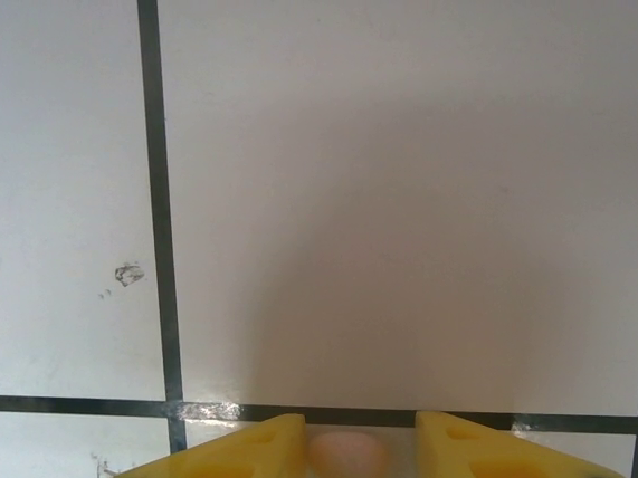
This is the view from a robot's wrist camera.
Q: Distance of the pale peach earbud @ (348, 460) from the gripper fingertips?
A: 0.7 cm
